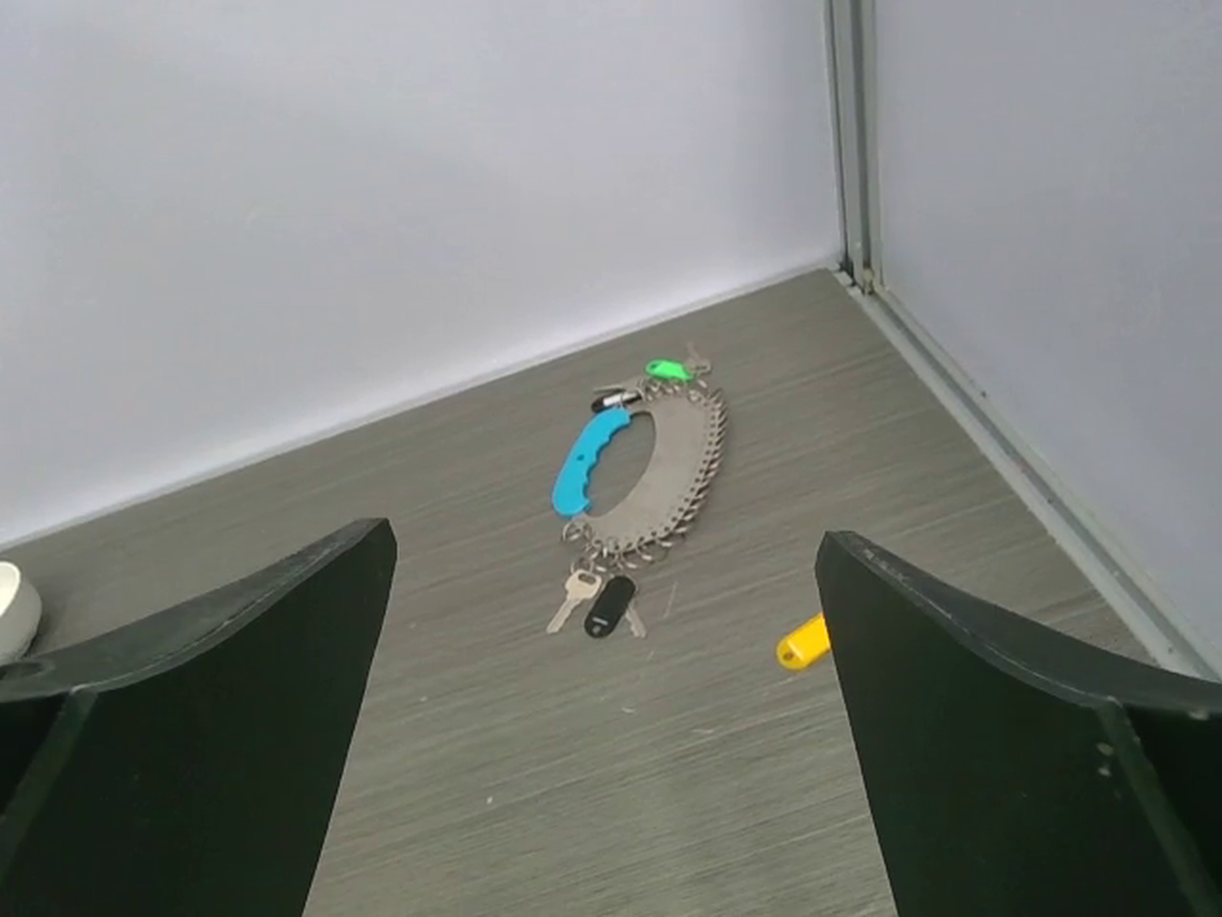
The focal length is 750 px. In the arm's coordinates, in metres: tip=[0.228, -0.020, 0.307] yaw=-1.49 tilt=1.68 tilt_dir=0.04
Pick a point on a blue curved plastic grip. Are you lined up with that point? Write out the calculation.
Blue curved plastic grip: pixel (569, 501)
Where the gripper would land if lowered straight down: below the image
Gap right in the image ≈ -0.115 m
Gap up in the image ≈ 0.297 m
Image right, in the arm's axes = (cos(yaw), sin(yaw)) = (cos(-1.49), sin(-1.49)) = (0.081, -0.997)
Image up, in the arm's axes = (-sin(yaw), cos(yaw)) = (0.997, 0.081)
Move = gap right × image right + gap up × image up = -0.115 × (0.081, -0.997) + 0.297 × (0.997, 0.081) = (0.287, 0.139) m
Goal = tip + move = (0.228, -0.020) + (0.287, 0.139) = (0.515, 0.119) m
Distance to move = √(0.287² + 0.139²) = 0.319 m
Lined up (within 0.02 m)? 0.319 ≥ 0.02, so no
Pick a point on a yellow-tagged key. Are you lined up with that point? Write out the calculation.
Yellow-tagged key: pixel (808, 640)
Where the gripper would land if lowered straight down: below the image
Gap right in the image ≈ 0.037 m
Gap up in the image ≈ 0.150 m
Image right, in the arm's axes = (cos(yaw), sin(yaw)) = (cos(-1.49), sin(-1.49)) = (0.081, -0.997)
Image up, in the arm's axes = (-sin(yaw), cos(yaw)) = (0.997, 0.081)
Move = gap right × image right + gap up × image up = 0.037 × (0.081, -0.997) + 0.150 × (0.997, 0.081) = (0.153, -0.025) m
Goal = tip + move = (0.228, -0.020) + (0.153, -0.025) = (0.381, -0.045) m
Distance to move = √(0.153² + (-0.025)²) = 0.155 m
Lined up (within 0.02 m)? 0.155 ≥ 0.02, so no
